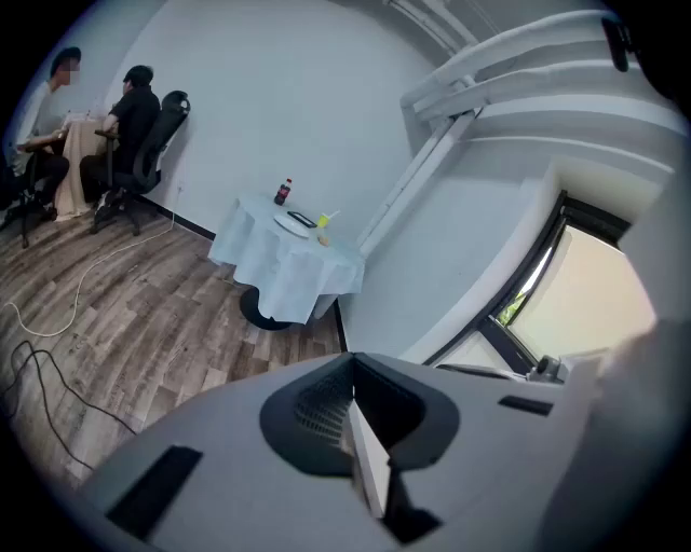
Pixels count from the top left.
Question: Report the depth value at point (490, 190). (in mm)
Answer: About 653mm

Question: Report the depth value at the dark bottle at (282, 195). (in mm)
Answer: About 840mm

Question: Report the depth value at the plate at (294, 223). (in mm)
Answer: About 702mm

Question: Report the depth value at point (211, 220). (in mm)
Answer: About 1187mm

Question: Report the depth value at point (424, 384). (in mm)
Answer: About 60mm

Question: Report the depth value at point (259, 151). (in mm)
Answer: About 1018mm

